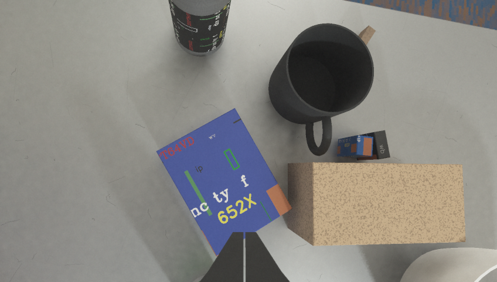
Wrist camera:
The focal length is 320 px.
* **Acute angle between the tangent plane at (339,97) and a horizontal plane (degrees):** 88
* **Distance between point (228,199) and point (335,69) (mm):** 216
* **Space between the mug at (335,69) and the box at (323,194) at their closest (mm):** 8
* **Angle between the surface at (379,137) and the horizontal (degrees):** 0
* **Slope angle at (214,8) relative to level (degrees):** 90
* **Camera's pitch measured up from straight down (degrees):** 10
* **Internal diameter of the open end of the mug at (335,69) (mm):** 92
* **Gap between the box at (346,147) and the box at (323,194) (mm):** 8
